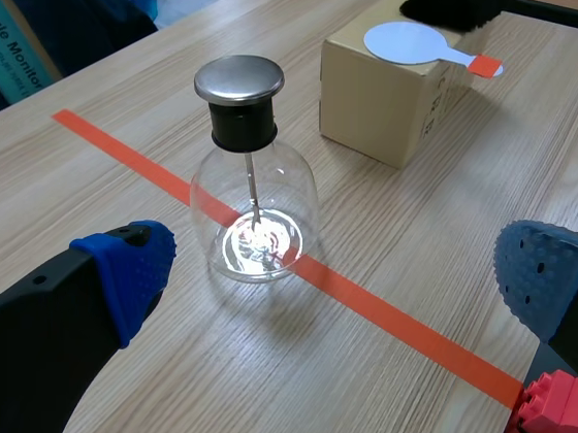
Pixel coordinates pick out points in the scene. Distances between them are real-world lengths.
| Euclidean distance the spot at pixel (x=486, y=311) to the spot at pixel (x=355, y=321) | 0.096 m |
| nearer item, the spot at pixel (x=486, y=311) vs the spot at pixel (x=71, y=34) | the spot at pixel (x=486, y=311) |
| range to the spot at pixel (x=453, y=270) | 0.312 m |
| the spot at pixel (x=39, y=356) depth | 0.071 m |
